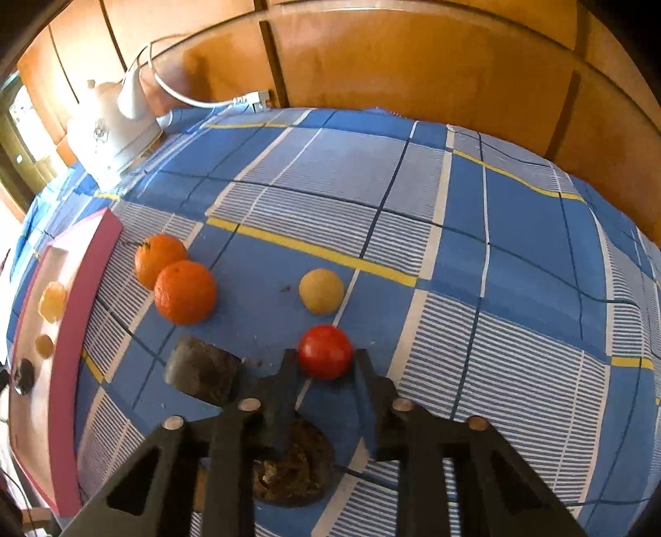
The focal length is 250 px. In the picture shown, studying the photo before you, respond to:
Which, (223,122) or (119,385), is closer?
(119,385)

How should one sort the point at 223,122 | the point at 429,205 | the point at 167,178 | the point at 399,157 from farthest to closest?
the point at 223,122, the point at 167,178, the point at 399,157, the point at 429,205

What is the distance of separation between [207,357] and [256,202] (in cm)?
13.2

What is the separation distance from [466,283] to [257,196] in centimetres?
16.8

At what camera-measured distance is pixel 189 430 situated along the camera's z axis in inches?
2.55

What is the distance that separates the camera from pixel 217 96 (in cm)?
31.7

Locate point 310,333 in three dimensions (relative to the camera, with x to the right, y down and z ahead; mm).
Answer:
(-7, 21, 117)

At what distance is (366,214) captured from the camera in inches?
6.72

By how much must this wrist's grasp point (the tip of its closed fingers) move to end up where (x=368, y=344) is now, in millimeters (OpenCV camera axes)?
(21, -7, 1)

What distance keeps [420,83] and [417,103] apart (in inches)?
1.22

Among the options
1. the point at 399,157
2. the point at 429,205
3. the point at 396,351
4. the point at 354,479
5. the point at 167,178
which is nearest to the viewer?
the point at 354,479

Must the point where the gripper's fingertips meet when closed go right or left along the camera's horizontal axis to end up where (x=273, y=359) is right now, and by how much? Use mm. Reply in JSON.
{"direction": "left", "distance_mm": 29}

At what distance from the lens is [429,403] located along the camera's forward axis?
4.35 inches

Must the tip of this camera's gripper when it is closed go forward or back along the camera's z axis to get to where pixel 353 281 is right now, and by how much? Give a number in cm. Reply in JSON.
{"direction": "forward", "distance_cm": 1.9}

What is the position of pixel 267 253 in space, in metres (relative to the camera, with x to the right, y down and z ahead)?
(-0.038, -0.024, 0.165)

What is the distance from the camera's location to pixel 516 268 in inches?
5.41

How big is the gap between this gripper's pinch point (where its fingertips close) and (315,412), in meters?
0.029

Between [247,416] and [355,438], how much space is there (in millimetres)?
63

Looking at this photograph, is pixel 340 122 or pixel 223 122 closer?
pixel 340 122

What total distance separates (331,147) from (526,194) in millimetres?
193

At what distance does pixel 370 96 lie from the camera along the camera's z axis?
0.849 feet

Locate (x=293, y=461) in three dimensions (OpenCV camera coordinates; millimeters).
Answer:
(-13, 69, 83)

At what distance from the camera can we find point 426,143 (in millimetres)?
207

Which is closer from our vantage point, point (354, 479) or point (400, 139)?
point (354, 479)

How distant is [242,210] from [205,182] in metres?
0.073

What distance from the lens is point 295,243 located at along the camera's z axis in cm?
16.6

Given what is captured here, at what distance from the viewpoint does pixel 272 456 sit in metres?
0.065
